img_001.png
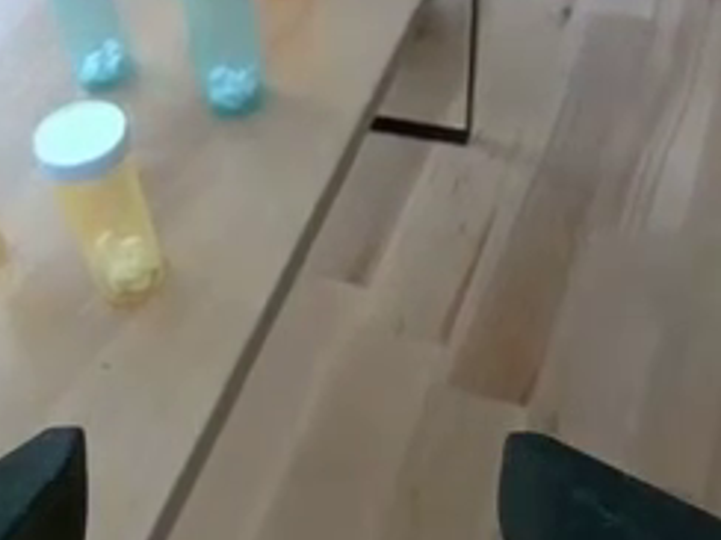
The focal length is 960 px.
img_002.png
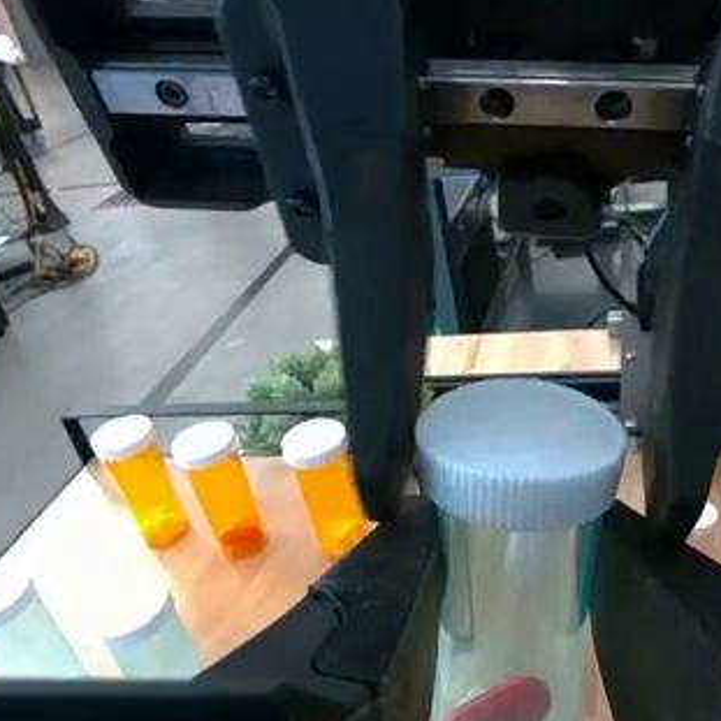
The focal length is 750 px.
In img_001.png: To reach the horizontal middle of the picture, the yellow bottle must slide right.
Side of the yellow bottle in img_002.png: left.
